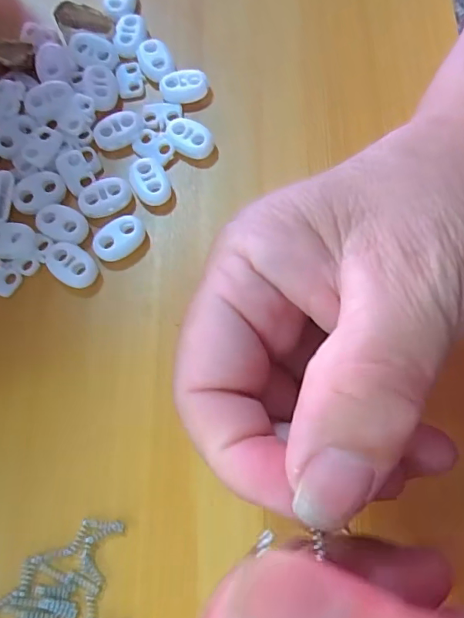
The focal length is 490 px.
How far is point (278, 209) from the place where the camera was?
11.6 centimetres

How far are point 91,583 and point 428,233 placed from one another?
0.503ft

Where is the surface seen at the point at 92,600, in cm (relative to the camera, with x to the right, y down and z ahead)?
(-4.7, 9.8, 16.3)

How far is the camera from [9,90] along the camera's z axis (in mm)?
216

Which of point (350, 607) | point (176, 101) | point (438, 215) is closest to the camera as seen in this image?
point (350, 607)

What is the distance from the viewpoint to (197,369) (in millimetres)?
109

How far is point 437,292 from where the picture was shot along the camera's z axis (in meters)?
0.097

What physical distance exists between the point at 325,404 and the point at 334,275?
33 mm

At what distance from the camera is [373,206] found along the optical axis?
110 mm

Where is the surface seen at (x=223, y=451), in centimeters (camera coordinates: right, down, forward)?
(-0.2, 3.1, 10.5)

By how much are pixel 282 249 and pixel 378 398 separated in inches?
1.61

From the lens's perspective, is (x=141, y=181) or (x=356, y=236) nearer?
(x=356, y=236)

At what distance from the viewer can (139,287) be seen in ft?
0.653

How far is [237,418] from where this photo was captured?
4.27 inches

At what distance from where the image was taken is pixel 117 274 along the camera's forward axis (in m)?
0.200

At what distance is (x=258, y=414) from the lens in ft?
0.364

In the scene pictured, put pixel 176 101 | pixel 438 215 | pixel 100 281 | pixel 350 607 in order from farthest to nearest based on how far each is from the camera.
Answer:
pixel 176 101 > pixel 100 281 > pixel 438 215 > pixel 350 607

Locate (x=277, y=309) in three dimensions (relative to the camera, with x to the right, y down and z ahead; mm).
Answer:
(11, 0, 114)

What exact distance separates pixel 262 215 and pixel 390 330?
0.042 m

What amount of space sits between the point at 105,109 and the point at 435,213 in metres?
0.168

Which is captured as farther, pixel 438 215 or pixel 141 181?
pixel 141 181

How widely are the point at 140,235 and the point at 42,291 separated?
46mm

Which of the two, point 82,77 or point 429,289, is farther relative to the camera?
point 82,77
